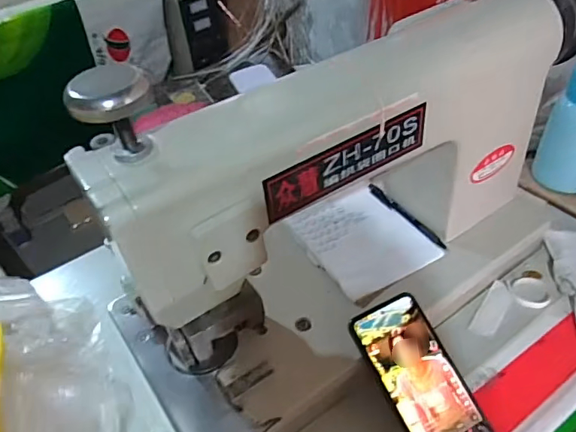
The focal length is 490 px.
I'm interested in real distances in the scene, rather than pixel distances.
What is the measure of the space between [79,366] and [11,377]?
0.07m

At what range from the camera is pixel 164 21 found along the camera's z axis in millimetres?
1684

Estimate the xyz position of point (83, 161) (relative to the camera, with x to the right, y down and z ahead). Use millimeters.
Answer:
(-142, -38, 349)

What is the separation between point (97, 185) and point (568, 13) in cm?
49.4

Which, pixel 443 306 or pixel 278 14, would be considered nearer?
pixel 443 306

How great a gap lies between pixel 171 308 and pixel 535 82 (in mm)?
428

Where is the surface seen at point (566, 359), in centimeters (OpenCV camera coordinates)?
(29.7, 15.3, 50.7)

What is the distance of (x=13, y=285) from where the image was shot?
0.65 meters

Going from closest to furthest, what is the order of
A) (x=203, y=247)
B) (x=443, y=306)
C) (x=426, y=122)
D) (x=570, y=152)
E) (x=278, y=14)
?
(x=203, y=247), (x=426, y=122), (x=443, y=306), (x=570, y=152), (x=278, y=14)

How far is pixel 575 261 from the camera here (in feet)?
1.95

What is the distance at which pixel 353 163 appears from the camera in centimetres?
41.0

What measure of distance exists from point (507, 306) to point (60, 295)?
561 millimetres

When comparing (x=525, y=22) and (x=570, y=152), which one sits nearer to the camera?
(x=525, y=22)

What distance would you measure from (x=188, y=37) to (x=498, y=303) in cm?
148.7

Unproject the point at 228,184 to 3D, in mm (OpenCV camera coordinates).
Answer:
(-41, -21, 346)

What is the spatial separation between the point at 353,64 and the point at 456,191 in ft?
0.67

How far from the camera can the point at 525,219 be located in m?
0.60

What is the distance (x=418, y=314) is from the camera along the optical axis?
1.619ft

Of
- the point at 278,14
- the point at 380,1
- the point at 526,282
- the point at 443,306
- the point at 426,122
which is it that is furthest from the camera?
the point at 278,14

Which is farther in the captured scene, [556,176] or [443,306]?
[556,176]

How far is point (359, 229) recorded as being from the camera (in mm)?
603

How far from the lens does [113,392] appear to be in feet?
1.74

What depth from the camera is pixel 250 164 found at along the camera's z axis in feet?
1.14
